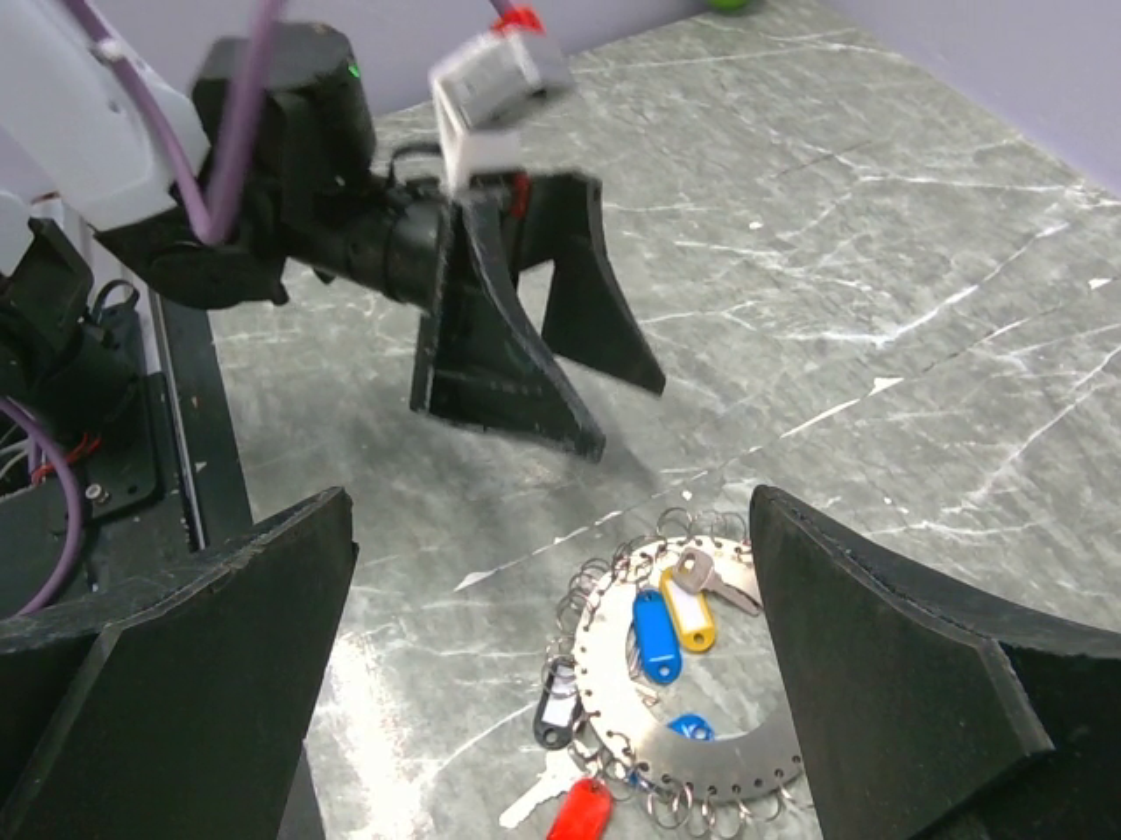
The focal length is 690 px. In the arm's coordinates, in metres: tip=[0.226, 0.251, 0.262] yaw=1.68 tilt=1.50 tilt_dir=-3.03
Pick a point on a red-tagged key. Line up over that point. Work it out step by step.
Red-tagged key: pixel (585, 812)
Spot straight below the gripper: (601, 740)
Offset right in the picture ≈ -0.008 m
Offset up in the picture ≈ -0.032 m
Picture right, in the arm's axes = (cos(yaw), sin(yaw)) = (cos(1.68), sin(1.68)) = (-0.109, 0.994)
Picture up, in the arm's axes = (-sin(yaw), cos(yaw)) = (-0.994, -0.109)
Move = offset right × picture right + offset up × picture up = -0.008 × (-0.109, 0.994) + (-0.032) × (-0.994, -0.109) = (0.033, -0.004) m
New position = tip + move = (0.226, 0.251) + (0.033, -0.004) = (0.259, 0.247) m
Distance to move = √(0.033² + (-0.004)²) = 0.033 m
Lined up already (within 0.02 m)? 0.033 ≥ 0.02, so no
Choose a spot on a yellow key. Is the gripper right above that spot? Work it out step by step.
Yellow key: pixel (694, 625)
Spot straight below the gripper: (601, 740)
Offset right in the picture ≈ 0.052 m
Offset up in the picture ≈ 0.058 m
Picture right, in the arm's axes = (cos(yaw), sin(yaw)) = (cos(1.68), sin(1.68)) = (-0.109, 0.994)
Picture up, in the arm's axes = (-sin(yaw), cos(yaw)) = (-0.994, -0.109)
Move = offset right × picture right + offset up × picture up = 0.052 × (-0.109, 0.994) + 0.058 × (-0.994, -0.109) = (-0.063, 0.045) m
New position = tip + move = (0.226, 0.251) + (-0.063, 0.045) = (0.163, 0.296) m
Distance to move = √((-0.063)² + 0.045²) = 0.077 m
Lined up (within 0.02 m)? 0.077 ≥ 0.02, so no
